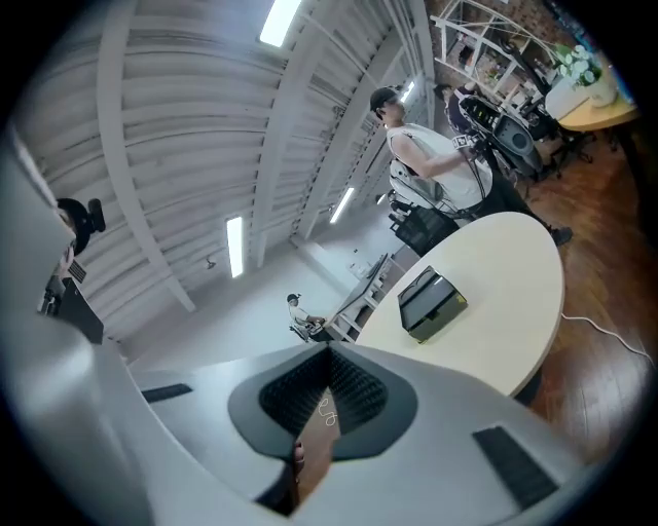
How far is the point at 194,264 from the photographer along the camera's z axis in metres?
2.094

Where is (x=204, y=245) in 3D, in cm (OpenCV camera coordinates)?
(-195.2, -24.4, 204.4)

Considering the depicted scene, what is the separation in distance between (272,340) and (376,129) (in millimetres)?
5371

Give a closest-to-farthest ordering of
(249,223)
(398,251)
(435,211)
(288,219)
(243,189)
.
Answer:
(435,211) → (243,189) → (249,223) → (288,219) → (398,251)

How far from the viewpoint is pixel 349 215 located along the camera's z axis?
202.83 inches

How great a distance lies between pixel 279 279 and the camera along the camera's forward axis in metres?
3.452

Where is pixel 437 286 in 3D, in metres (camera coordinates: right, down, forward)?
(0.350, 0.082, 0.429)

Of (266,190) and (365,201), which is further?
(365,201)

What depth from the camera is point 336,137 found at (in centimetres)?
259.5

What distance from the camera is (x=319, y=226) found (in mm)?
4791

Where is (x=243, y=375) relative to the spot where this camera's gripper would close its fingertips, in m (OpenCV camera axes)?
(-0.033, 0.001, -0.050)

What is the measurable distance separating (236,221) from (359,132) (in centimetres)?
325.0

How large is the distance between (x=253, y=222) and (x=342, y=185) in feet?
9.012

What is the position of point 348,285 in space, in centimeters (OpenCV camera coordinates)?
(50.1, 61.7, 380.8)

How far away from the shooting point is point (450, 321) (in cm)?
35.0

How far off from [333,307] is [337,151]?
3.431m

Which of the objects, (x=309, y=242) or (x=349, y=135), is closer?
(x=349, y=135)

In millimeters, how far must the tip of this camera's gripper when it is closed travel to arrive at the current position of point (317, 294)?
3593

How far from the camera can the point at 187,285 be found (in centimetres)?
217.4

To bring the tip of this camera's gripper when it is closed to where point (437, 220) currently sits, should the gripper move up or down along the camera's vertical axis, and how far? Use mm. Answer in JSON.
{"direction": "up", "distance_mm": 448}

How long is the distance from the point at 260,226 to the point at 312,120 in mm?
2021

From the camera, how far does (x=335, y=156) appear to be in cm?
280.7

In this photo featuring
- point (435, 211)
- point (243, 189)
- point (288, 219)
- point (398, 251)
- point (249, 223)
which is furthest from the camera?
point (398, 251)

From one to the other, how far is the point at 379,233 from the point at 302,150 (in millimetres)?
3642

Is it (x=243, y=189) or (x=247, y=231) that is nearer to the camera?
(x=243, y=189)

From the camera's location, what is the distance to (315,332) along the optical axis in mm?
2511

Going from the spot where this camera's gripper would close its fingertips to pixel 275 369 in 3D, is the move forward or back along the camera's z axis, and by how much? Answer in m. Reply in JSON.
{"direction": "back", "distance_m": 0.041}
